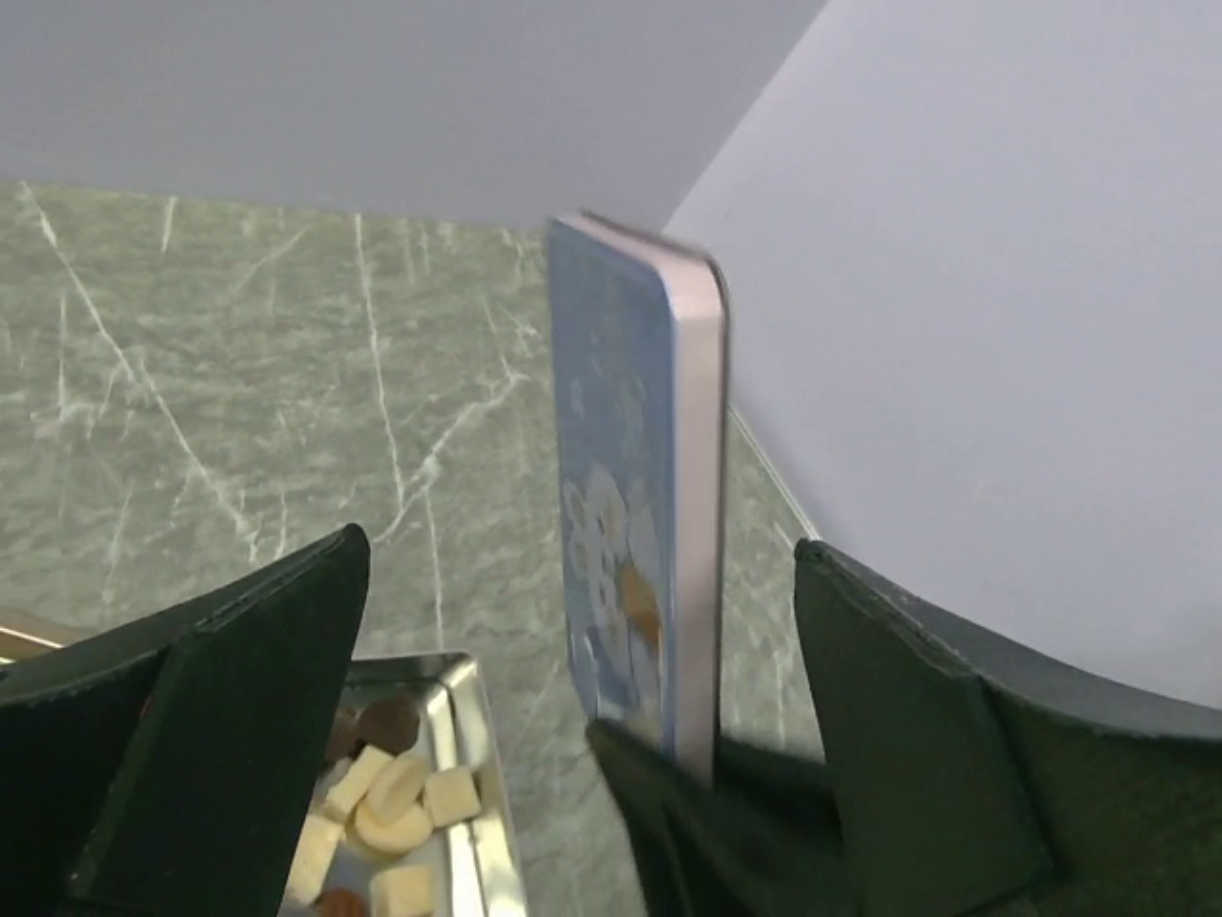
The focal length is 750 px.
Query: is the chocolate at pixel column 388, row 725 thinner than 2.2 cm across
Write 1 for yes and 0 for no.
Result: 0
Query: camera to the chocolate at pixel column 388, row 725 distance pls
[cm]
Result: 40.3 cm.
